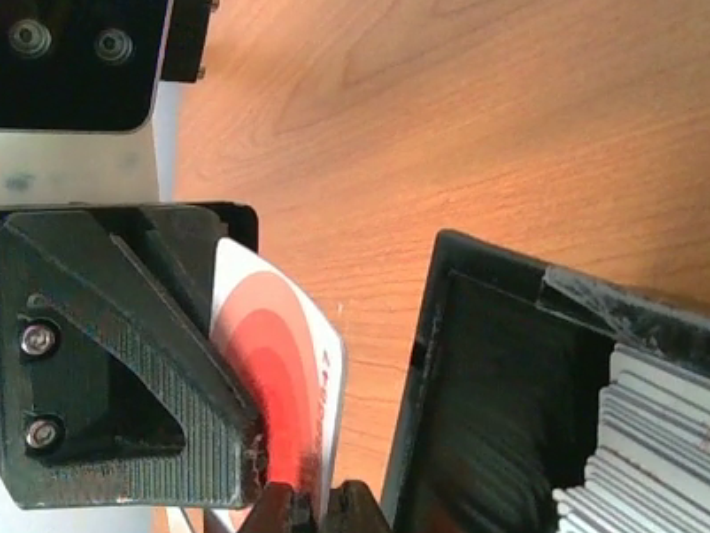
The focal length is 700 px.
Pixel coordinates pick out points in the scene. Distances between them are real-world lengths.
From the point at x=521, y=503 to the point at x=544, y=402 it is 3.4 centimetres.
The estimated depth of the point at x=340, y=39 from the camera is 42.3 centimetres.
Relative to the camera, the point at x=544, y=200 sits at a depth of 26.2 centimetres.
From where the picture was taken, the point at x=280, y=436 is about 10.6 centimetres away.
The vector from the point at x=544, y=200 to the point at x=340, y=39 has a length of 21.3 centimetres.
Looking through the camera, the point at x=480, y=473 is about 20.2 centimetres away.
